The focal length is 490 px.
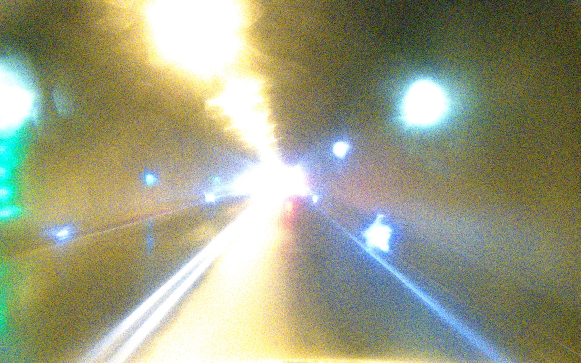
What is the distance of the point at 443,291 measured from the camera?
22.1 ft

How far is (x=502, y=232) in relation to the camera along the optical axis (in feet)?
26.1

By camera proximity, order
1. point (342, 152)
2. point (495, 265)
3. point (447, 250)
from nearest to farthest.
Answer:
1. point (495, 265)
2. point (447, 250)
3. point (342, 152)

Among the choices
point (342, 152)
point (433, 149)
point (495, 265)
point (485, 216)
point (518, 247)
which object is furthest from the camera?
point (342, 152)

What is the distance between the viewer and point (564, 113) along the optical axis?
6427mm

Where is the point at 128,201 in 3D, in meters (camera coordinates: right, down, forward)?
(-6.99, 0.90, 20.48)

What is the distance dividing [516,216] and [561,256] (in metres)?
1.40

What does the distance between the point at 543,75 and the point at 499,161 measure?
6.12 feet

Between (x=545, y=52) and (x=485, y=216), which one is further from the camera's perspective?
(x=485, y=216)

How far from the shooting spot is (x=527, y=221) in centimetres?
720

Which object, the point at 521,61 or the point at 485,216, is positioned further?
the point at 485,216

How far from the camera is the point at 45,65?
12.8 metres

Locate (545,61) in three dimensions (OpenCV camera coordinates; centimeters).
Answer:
(342, -153, 667)

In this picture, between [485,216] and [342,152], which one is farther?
[342,152]

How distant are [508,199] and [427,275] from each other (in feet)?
6.34

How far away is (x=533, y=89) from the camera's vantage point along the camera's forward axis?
7.02m

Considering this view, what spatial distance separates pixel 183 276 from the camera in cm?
765

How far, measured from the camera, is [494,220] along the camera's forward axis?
27.8 feet

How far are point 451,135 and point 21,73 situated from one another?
10.2 meters

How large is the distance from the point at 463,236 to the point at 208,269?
4.90m

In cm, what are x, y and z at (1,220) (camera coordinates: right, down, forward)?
(-713, 98, 1184)

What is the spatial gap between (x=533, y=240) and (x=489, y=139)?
7.85 ft

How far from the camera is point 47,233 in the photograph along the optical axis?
11149 millimetres
